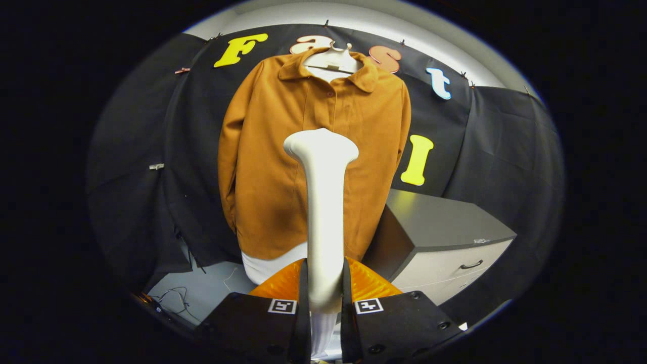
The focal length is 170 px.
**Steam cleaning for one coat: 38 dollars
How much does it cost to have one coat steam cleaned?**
Steam cleaning one coat costs 38 dollars.

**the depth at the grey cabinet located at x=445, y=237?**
24.4 centimeters.

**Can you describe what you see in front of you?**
A white object with a flared top is held upright in my gripper, in front of an orange-brown garment hanging against a black backdrop with colourful letters, with a grey cabinet to the right.

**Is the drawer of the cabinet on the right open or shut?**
Shut

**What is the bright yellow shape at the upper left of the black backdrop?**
The letter F

